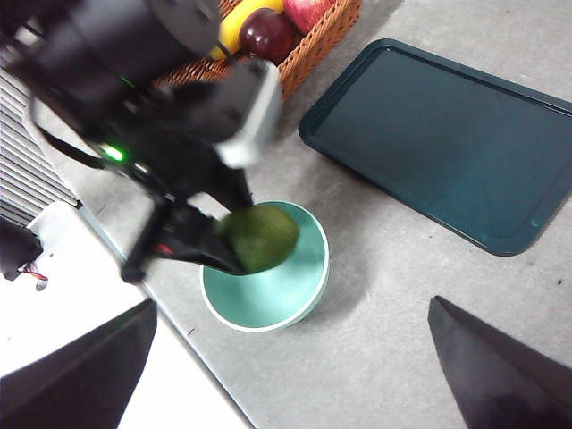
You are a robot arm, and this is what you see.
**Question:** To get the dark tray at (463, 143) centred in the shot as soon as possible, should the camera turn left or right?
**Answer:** right

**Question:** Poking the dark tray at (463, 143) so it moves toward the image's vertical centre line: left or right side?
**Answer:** right

